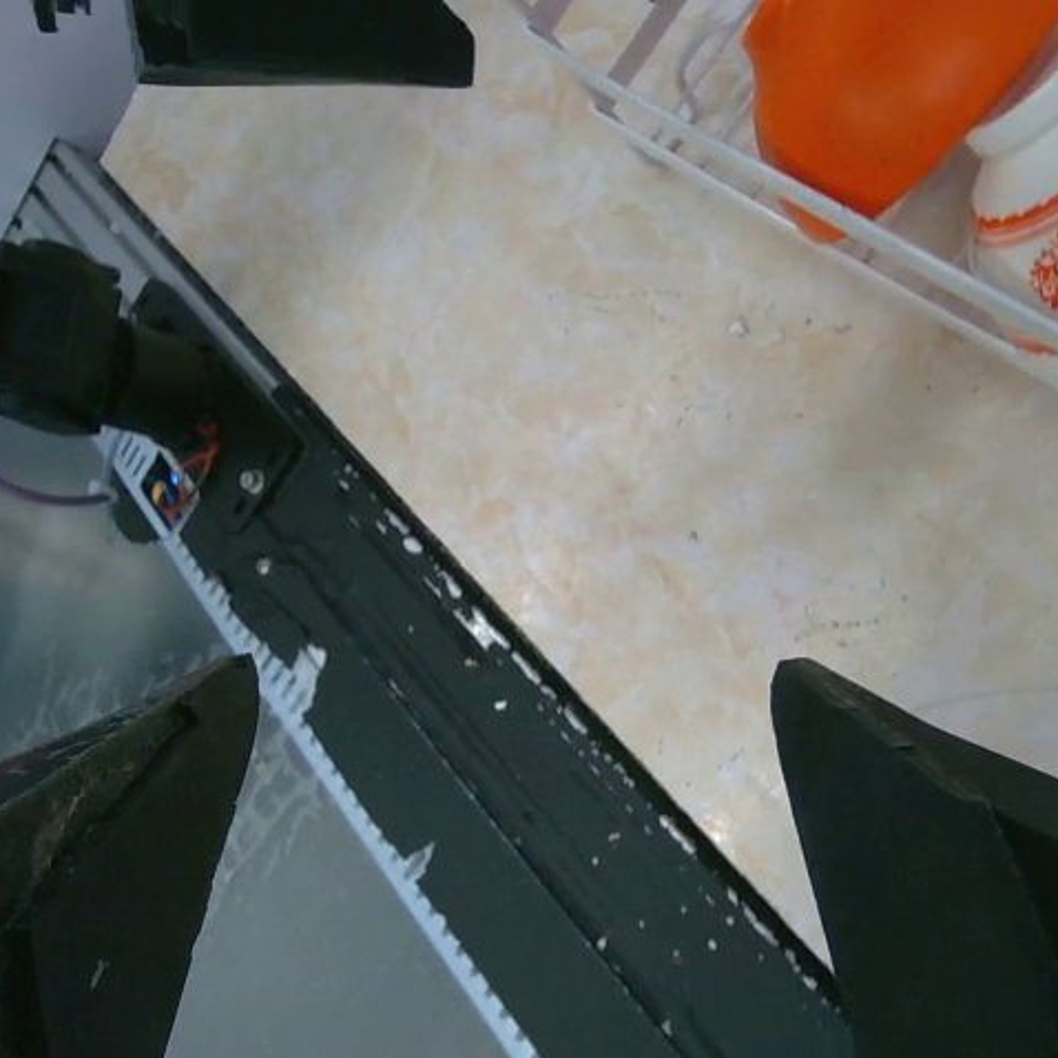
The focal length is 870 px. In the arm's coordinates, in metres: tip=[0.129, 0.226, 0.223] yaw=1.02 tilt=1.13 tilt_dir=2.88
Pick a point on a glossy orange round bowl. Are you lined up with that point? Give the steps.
Glossy orange round bowl: pixel (870, 87)
Where the gripper would land if it went straight down: (810, 677)
Gap right in the picture ≈ 0.052 m
Gap up in the picture ≈ 0.148 m
Picture right, in the arm's axes = (cos(yaw), sin(yaw)) = (cos(1.02), sin(1.02)) = (0.523, 0.852)
Picture up, in the arm's axes = (-sin(yaw), cos(yaw)) = (-0.852, 0.523)
Move = gap right × picture right + gap up × picture up = 0.052 × (0.523, 0.852) + 0.148 × (-0.852, 0.523) = (-0.099, 0.122) m
Target = tip + move = (0.129, 0.226) + (-0.099, 0.122) = (0.030, 0.348) m
Distance to move = √((-0.099)² + 0.122²) = 0.157 m
Lined up (within 0.02 m)? 0.157 ≥ 0.02, so no
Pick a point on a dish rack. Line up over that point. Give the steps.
Dish rack: pixel (662, 67)
Where the gripper would land if it went straight down: (810, 677)
Gap right in the picture ≈ -0.051 m
Gap up in the picture ≈ 0.280 m
Picture right, in the arm's axes = (cos(yaw), sin(yaw)) = (cos(1.02), sin(1.02)) = (0.523, 0.852)
Picture up, in the arm's axes = (-sin(yaw), cos(yaw)) = (-0.852, 0.523)
Move = gap right × picture right + gap up × picture up = -0.051 × (0.523, 0.852) + 0.280 × (-0.852, 0.523) = (-0.265, 0.103) m
Target = tip + move = (0.129, 0.226) + (-0.265, 0.103) = (-0.136, 0.329) m
Distance to move = √((-0.265)² + 0.103²) = 0.284 m
Lined up before moving (within 0.02 m)? 0.284 ≥ 0.02, so no
